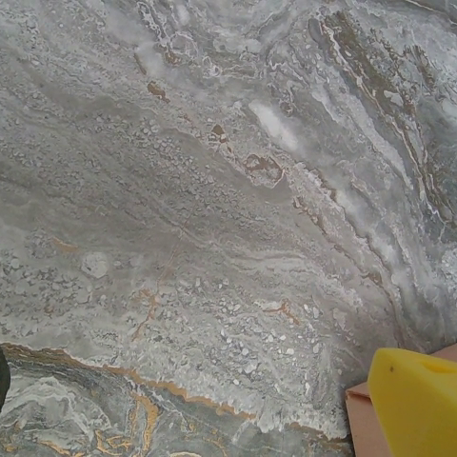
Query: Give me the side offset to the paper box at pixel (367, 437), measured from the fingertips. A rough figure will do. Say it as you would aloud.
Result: Right by nine centimetres.
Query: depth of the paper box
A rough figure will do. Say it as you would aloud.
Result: Seventeen centimetres.
